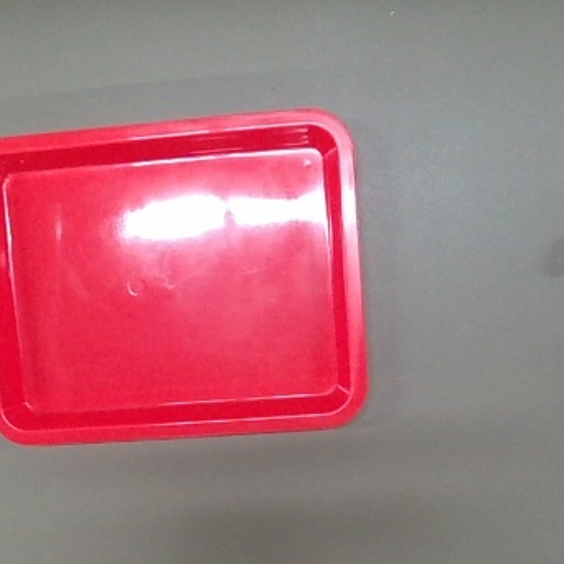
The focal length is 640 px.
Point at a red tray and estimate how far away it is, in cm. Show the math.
Position in the image: (165, 266)
Endpoints: (154, 125), (176, 436)
Apparent size = sqrt((176 - 154)^2 + (436 - 125)^2) = 312 px
Real size: about 26.2 cm
Distance = focal length * real size / apparent size = 640 * 26.2 / 312 = 53.7 cm
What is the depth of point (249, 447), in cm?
57.9
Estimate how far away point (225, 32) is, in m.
0.543
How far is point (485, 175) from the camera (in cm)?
54.3
